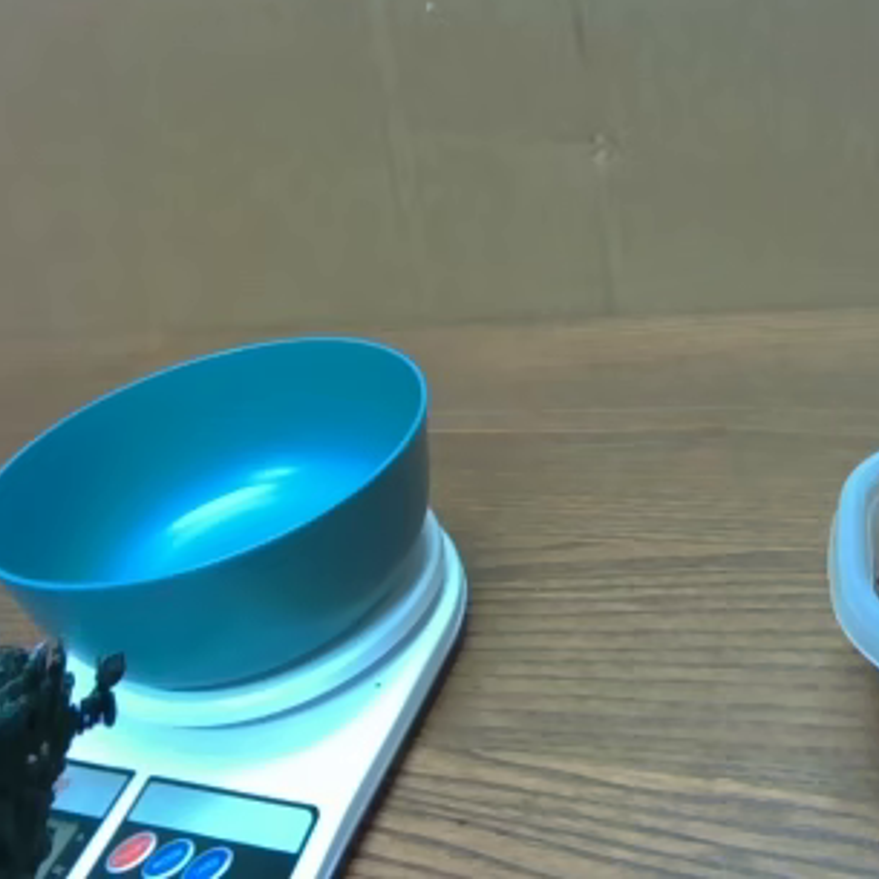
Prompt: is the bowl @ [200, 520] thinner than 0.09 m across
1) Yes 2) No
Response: 2)

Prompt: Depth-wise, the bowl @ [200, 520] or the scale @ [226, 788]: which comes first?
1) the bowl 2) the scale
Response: 2)

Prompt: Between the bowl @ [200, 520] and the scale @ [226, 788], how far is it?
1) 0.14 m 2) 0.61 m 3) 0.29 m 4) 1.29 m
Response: 1)

